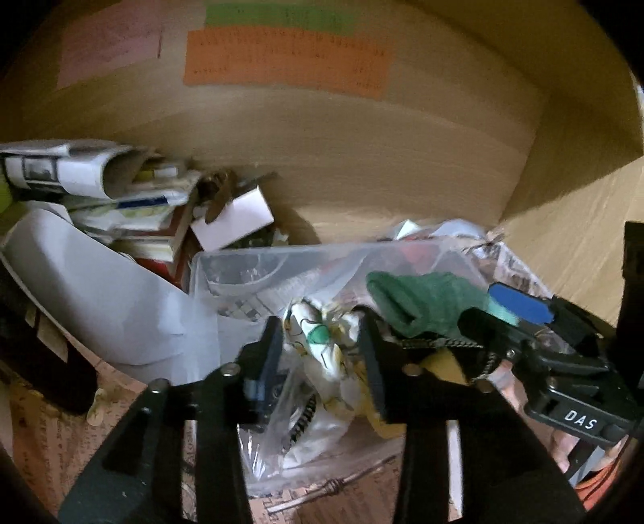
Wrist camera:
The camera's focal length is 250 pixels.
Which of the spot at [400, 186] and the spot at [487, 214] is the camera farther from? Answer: the spot at [487, 214]
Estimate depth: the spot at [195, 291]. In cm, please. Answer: 14.6 cm
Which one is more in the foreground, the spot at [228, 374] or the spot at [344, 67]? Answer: the spot at [228, 374]
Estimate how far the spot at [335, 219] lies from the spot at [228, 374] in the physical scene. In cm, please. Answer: 26.9 cm
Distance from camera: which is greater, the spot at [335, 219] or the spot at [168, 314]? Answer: the spot at [335, 219]
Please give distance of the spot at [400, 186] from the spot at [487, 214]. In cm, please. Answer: 21.6 cm
